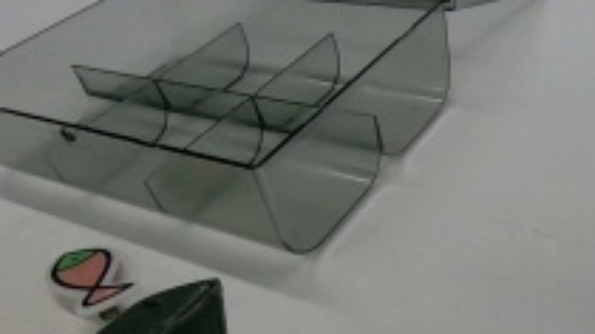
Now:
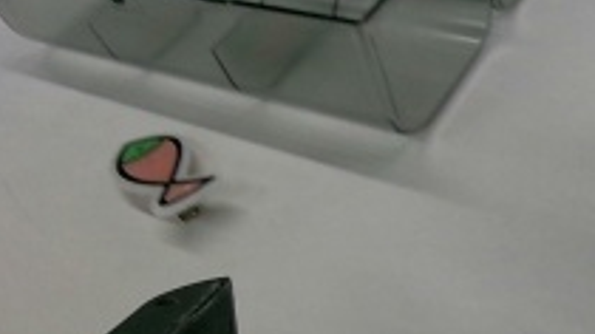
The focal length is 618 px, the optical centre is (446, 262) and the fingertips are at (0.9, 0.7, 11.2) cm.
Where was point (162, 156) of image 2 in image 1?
[92, 265]
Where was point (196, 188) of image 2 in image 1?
[118, 292]
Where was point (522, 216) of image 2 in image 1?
[386, 323]
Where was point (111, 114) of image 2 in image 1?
[55, 228]
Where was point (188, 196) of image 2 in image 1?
[109, 299]
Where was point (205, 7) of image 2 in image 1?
[140, 149]
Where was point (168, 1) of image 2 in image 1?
[111, 143]
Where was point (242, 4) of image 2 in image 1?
[169, 149]
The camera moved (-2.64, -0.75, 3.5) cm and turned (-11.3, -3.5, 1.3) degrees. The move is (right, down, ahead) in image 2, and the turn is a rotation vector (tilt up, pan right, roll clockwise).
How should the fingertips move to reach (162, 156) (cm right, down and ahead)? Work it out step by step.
Same point in image 1: (92, 265)
Lens distortion: small
Corrected for the turn = (92, 265) rotated by (11.3, 3.5, -1.3) degrees = (134, 151)
Parallax in x = 134 - 162 = -28 px
Pixels from centre = 134 - 446 = -312 px
Depth = (focal length * move right - pixels from centre * move ahead) / parallax = (618 * (-2.64) - (-312) * 3.5) / (-28) = (-1631.52 - (-1092)) / (-28) = -539.52 / (-28) = 19.3 cm
Right of the camera = (x - centre x) * depth / focal length = (162 - 446) * 19.3 / 618 = -8.9 cm
Down from the camera = (y - centre y) * depth / focal length = (156 - 262) * 19.3 / 618 = -3.3 cm
From the fingertips = (right, down, depth) - fingertips = (-8.9, -3.3, 19.3) - (0.9, 0.7, 11.2) = (-9.8, -4.0, 8.1) cm
Is that point where the fingertips would close? no
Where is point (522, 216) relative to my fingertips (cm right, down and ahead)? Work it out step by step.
Same point in image 1: (386, 323)
Lens distortion: small
Corrected for the turn = (386, 323) rotated by (11.3, 3.5, -1.3) degrees = (424, 202)
Parallax in x = 424 - 522 = -98 px
Pixels from centre = 424 - 446 = -22 px
Depth = (focal length * move right - pixels from centre * move ahead) / parallax = (618 * (-2.64) - (-22) * 3.5) / (-98) = (-1631.52 - (-77)) / (-98) = -1554.52 / (-98) = 15.9 cm
Right of the camera = (x - centre x) * depth / focal length = (522 - 446) * 15.9 / 618 = 2.0 cm
Down from the camera = (y - centre y) * depth / focal length = (216 - 262) * 15.9 / 618 = -1.2 cm
From the fingertips = (right, down, depth) - fingertips = (2.0, -1.2, 15.9) - (0.9, 0.7, 11.2) = (1.1, -1.9, 4.7) cm
Is that point where the fingertips would close? no
